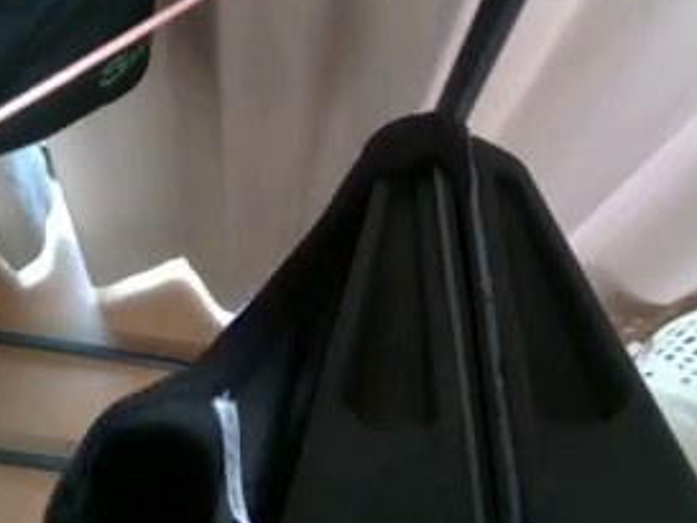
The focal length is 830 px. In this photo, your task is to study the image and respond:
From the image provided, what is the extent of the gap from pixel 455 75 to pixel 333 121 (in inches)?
16.48

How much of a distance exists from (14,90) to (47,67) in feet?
0.089

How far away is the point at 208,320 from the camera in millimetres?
1244

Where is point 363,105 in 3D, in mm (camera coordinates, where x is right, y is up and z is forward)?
(14, 149, 776)

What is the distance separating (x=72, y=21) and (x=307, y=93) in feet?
0.985

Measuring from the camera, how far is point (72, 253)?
1.242 metres

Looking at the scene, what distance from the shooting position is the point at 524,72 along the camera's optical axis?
0.713 meters

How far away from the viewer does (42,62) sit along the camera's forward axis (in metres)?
0.542

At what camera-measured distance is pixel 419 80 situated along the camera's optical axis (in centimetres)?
71.3

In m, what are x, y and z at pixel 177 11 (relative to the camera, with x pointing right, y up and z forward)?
(-0.130, 0.190, 0.616)

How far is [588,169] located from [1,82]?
559 millimetres

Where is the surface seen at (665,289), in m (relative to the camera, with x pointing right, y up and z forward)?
(0.403, -0.035, 1.035)

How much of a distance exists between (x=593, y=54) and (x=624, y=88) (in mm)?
46

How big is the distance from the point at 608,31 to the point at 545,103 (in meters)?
0.111

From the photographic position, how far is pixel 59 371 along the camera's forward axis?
1.181m

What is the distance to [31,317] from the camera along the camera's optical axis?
120.0 cm

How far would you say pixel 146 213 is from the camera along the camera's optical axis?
104.4 cm

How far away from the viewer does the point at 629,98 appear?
0.710 metres
